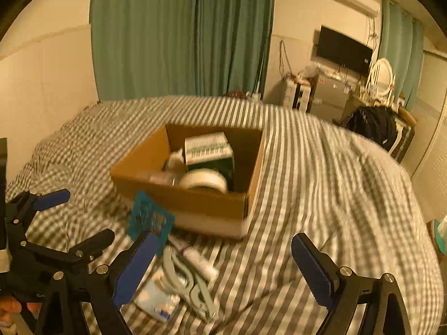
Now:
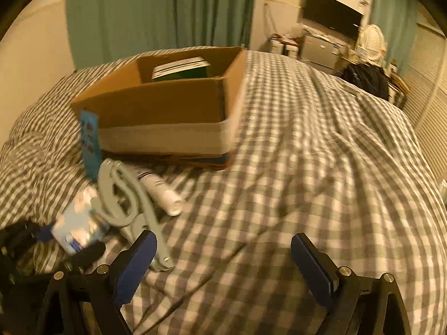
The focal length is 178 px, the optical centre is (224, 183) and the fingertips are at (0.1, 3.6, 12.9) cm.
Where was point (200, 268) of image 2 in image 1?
[222, 316]
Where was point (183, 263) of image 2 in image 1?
[216, 314]
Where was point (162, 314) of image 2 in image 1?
out of view
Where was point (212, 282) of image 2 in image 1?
[229, 325]
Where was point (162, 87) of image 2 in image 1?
[201, 196]
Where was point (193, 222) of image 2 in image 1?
[219, 284]
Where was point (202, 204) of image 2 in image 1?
[225, 272]
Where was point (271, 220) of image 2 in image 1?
[271, 287]
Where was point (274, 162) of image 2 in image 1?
[279, 243]
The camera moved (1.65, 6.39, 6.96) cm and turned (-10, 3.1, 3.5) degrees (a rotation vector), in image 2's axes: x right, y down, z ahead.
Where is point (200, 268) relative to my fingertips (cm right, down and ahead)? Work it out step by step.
In image 1: (222, 316)
Lens distortion: too large to triangulate
Estimated depth: about 14.8 cm
Right of the camera: about -2.2 cm
Down from the camera: about 7.7 cm
From the fingertips = (right, down, depth) - fingertips = (-2.2, 7.7, 14.8) - (0.1, 3.6, 12.9) = (-2.3, 4.1, 1.9) cm
Would the fingertips close on that exact spot? no
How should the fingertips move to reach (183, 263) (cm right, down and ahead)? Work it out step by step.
In image 1: (216, 314)
Lens distortion: too large to triangulate
Estimated depth: about 15.0 cm
Right of the camera: about -3.8 cm
Down from the camera: about 7.4 cm
From the fingertips = (right, down, depth) - fingertips = (-3.8, 7.4, 15.0) - (0.1, 3.6, 12.9) = (-3.9, 3.8, 2.1) cm
Would the fingertips close on that exact spot? no
